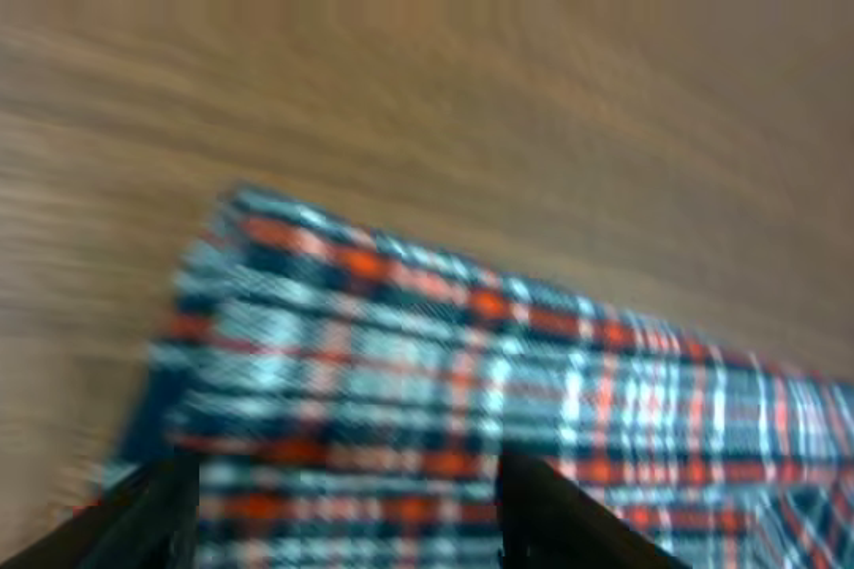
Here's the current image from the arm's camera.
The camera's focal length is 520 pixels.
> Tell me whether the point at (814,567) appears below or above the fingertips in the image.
The point at (814,567) appears below the fingertips in the image.
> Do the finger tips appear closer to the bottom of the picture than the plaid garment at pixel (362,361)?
Yes.
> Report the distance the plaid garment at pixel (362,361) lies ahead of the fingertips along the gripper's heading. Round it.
Still 4 cm.
